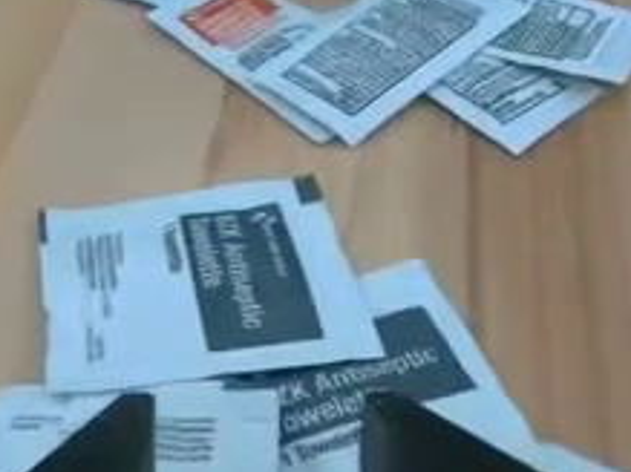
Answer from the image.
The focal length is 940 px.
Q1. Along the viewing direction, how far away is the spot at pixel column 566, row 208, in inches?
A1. 7.5 inches

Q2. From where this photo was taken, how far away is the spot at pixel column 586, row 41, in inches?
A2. 8.8 inches

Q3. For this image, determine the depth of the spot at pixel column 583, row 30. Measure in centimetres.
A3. 22.5 centimetres

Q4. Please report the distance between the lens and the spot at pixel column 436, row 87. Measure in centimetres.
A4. 21.3 centimetres

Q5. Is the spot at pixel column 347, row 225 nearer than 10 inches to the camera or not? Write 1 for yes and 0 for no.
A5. 1

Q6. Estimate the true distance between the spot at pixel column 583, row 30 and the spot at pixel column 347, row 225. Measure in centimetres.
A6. 8.1 centimetres

